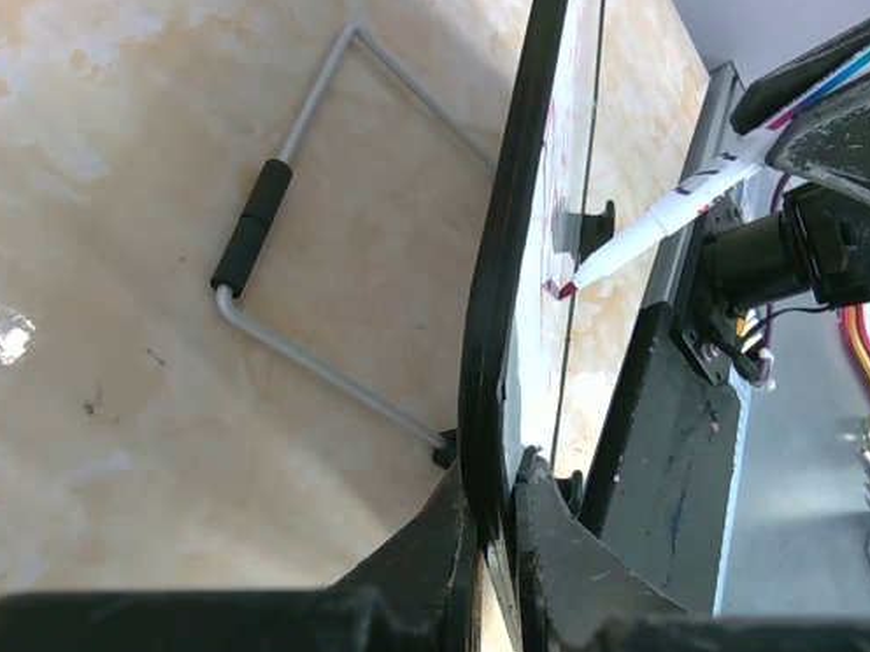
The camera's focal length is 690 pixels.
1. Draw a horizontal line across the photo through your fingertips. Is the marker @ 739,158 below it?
No.
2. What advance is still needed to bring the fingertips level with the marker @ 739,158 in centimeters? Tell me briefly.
Around 8.1 cm forward.
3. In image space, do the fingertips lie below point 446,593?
No.
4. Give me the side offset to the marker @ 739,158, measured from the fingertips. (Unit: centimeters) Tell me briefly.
Best guess: 6.3 cm right.
